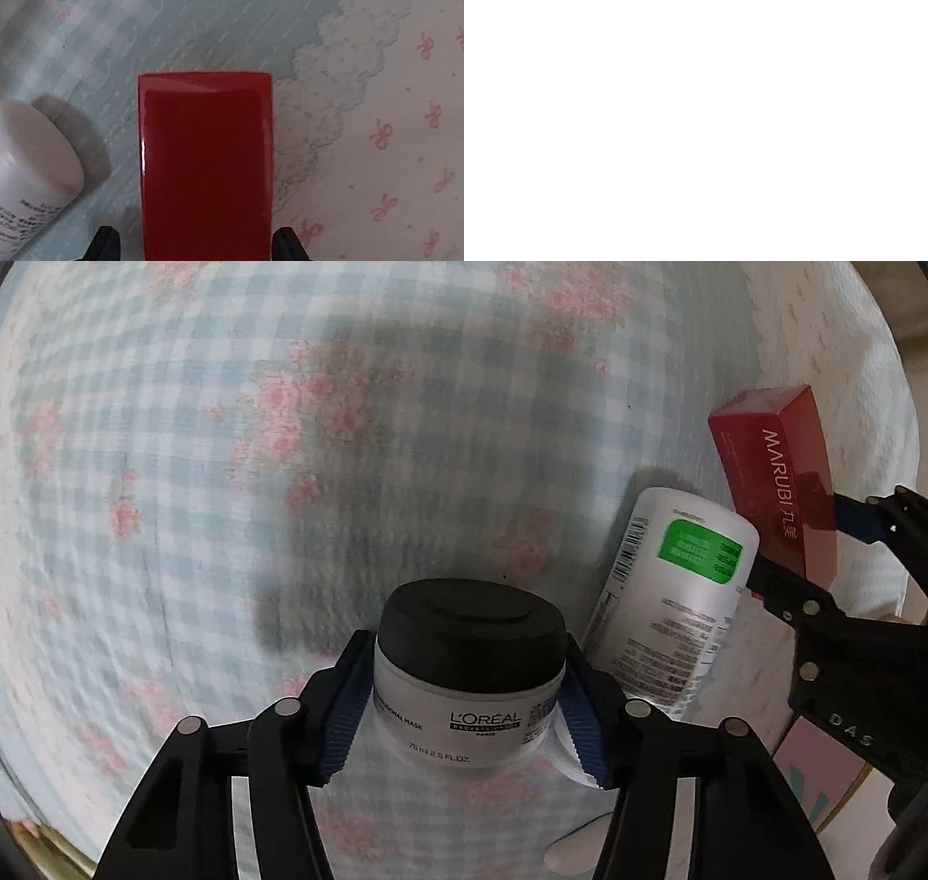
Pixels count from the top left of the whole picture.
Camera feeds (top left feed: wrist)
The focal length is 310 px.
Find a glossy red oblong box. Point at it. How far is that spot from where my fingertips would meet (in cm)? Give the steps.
Where the fingertips would meet: at (197, 240), depth ≈ 12.9 cm
Glossy red oblong box: at (206, 210), depth ≈ 9.2 cm
Ahead = object depth − fingertip depth = 9.2 − 12.9 = -3.7 cm
Right of the fingertips ≈ 0.2 cm
Down from the fingertips ≈ -2.0 cm
Straight-line distance = √(ahead² + right² + down²) = √((-3.7)² + 0.2² + (-2.0)²) = 4.2 cm
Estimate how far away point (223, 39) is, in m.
0.120
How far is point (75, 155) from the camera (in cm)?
12.2
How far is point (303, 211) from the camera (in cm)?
12.3
